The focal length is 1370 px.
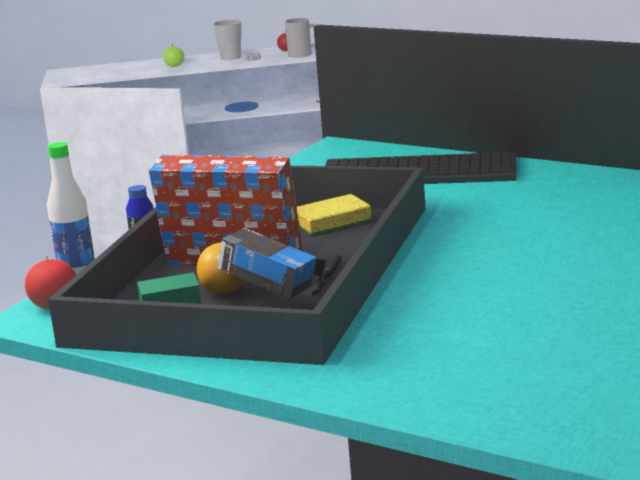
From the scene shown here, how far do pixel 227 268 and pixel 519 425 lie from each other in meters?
0.544

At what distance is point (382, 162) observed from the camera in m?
2.558

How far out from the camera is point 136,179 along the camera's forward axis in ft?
13.063

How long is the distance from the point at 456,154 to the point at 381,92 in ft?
0.739

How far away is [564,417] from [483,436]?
0.106 metres

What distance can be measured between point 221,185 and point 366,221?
0.312 meters

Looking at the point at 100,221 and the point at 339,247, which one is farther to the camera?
the point at 100,221

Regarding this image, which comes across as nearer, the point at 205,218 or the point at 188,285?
the point at 188,285

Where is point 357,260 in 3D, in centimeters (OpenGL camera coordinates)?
(5.4, -2.9, -196.0)

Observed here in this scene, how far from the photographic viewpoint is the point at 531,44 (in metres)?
2.480

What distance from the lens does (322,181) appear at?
7.802 feet

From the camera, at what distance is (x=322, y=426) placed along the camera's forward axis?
1.712 m

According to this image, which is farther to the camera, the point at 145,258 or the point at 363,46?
the point at 363,46

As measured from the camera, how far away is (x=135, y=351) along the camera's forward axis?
190.6 cm

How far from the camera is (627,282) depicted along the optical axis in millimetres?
1996

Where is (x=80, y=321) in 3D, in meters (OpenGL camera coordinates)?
(-0.335, -0.114, -1.915)

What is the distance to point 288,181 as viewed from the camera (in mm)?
2098
